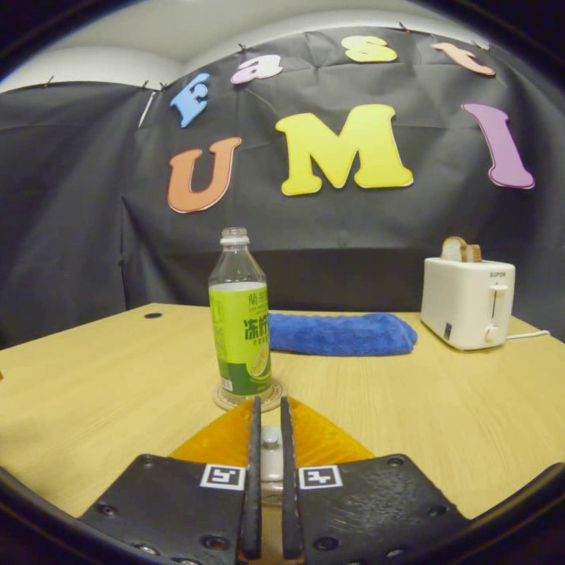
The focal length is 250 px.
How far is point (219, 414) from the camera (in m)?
0.244
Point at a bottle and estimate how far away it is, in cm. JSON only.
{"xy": [238, 287], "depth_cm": 24.3}
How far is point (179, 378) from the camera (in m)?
0.326
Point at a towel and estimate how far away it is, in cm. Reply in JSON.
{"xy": [374, 334], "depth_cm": 43.2}
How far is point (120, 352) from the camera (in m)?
0.413
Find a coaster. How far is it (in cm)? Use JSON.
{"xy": [224, 402], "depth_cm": 26.2}
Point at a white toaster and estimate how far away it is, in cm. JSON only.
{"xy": [468, 289], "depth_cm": 31.6}
